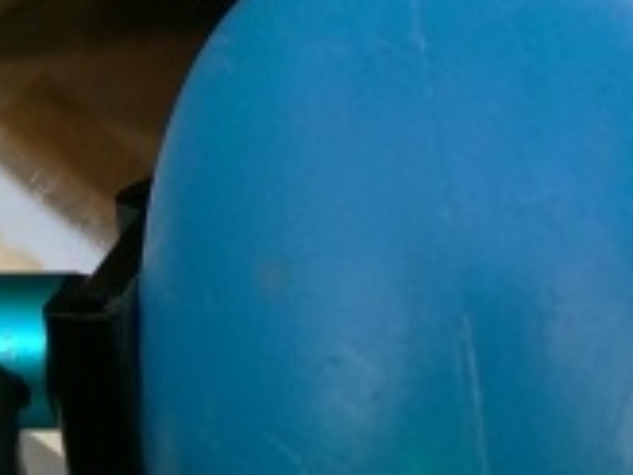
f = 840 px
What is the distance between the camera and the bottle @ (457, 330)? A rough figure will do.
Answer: 0.07 metres
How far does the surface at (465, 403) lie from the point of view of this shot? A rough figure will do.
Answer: 0.07 metres
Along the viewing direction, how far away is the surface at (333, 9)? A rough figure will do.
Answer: 0.08 metres
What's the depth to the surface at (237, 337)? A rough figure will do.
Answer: 0.07 metres
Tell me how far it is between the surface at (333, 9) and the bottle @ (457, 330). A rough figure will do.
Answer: 0.04 metres
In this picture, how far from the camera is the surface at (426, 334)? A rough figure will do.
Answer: 0.07 metres
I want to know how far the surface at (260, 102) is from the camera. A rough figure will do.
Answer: 0.08 metres
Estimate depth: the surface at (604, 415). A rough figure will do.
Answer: 0.07 metres
